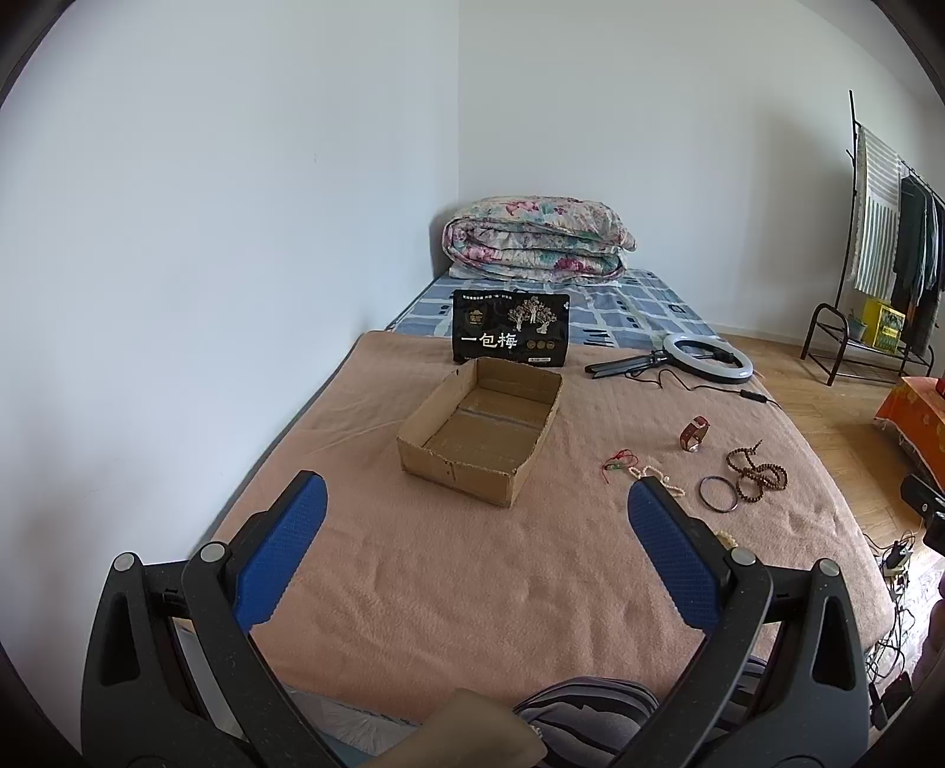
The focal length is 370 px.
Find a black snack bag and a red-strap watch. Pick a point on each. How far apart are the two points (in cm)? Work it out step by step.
Black snack bag: at (511, 326), depth ≈ 71.8 cm
Red-strap watch: at (696, 433), depth ≈ 48.4 cm
Offset across the image ≈ 32.5 cm
Depth offset = 71.8 − 48.4 = 23.4 cm
Distance = √(offset across the image² + depth offset²) = √(32.5² + 23.4²) = 40.0 cm
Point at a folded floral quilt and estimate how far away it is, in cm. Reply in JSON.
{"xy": [535, 247], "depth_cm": 131.3}
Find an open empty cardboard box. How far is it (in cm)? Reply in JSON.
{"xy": [482, 427], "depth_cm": 56.3}
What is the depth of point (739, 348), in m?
1.600
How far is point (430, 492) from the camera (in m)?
0.451
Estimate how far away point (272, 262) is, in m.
0.493
